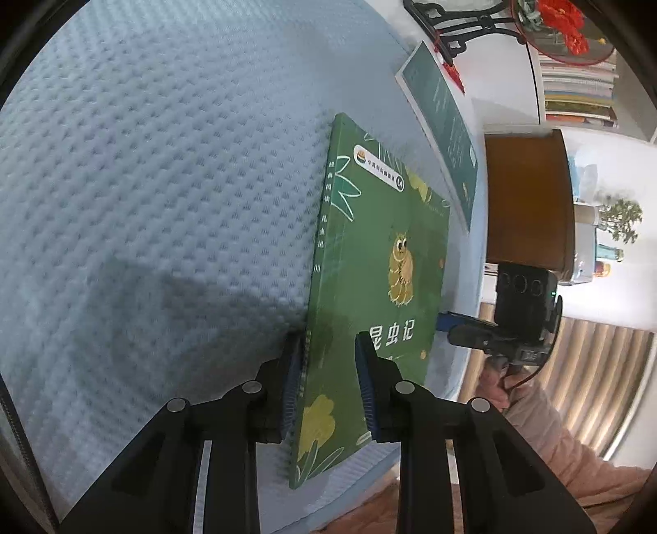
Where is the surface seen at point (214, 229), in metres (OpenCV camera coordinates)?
(-0.035, -0.014, 0.075)

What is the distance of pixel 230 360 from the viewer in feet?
0.28

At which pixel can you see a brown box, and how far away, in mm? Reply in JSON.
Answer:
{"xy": [526, 197], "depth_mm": 440}

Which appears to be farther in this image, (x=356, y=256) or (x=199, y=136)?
(x=356, y=256)

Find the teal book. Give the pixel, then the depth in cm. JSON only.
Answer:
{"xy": [444, 123], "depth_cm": 21.9}

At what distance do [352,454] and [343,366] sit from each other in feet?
0.29

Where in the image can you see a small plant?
(620,218)

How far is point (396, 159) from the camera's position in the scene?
0.478ft

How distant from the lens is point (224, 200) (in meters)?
0.08

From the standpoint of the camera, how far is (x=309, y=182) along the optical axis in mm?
102

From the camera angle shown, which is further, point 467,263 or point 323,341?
point 467,263

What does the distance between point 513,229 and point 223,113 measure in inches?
24.55

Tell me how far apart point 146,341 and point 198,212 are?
4.3 centimetres

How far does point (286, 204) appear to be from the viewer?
3.72 inches

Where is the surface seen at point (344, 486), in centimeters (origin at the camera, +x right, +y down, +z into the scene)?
(1.6, 18.1, 15.8)

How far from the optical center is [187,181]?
66 millimetres

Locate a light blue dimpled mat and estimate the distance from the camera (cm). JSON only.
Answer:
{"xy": [164, 185], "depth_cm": 6.1}

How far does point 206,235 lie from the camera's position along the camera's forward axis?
0.240 feet

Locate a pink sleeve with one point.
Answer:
[554, 431]

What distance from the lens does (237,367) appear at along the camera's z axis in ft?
0.29

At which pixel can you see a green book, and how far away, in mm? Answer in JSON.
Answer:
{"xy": [382, 263], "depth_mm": 142}

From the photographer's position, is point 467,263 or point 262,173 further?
point 467,263

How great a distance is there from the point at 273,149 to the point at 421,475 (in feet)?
0.36
